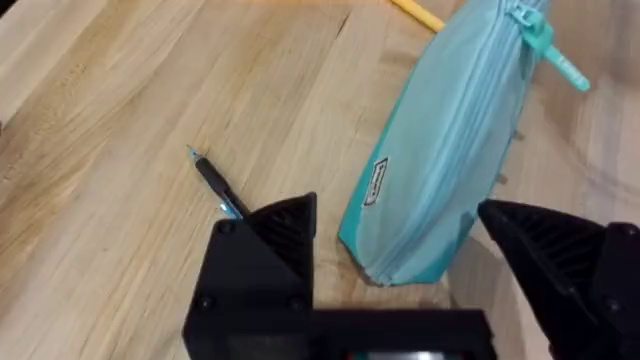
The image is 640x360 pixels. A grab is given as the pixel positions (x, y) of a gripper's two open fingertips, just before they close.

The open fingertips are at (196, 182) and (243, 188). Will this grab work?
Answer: No

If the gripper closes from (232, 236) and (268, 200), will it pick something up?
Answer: No

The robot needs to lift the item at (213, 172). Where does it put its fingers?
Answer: [[200, 201], [238, 170]]

